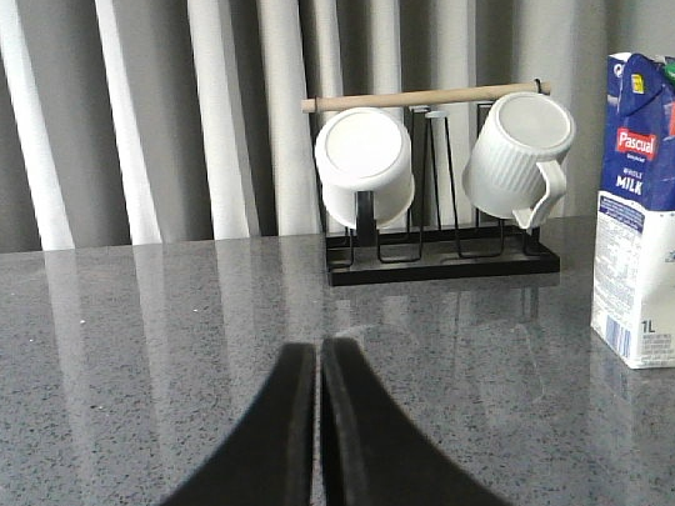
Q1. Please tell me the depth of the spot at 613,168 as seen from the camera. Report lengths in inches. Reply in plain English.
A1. I'd estimate 16.9 inches.

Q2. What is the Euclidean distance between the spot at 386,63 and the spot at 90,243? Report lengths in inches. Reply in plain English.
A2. Close to 17.5 inches.

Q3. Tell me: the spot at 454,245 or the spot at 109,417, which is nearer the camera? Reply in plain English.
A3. The spot at 109,417 is the nearer one.

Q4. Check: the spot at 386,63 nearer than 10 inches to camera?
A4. No.

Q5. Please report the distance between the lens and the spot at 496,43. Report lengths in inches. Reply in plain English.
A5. About 29.5 inches.

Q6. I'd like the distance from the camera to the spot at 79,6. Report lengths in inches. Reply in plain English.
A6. I'd say 28.6 inches.

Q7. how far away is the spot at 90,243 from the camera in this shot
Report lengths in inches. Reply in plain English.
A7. I'd estimate 31.6 inches.

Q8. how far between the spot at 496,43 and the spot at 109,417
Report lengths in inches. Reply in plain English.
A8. Roughly 23.9 inches.

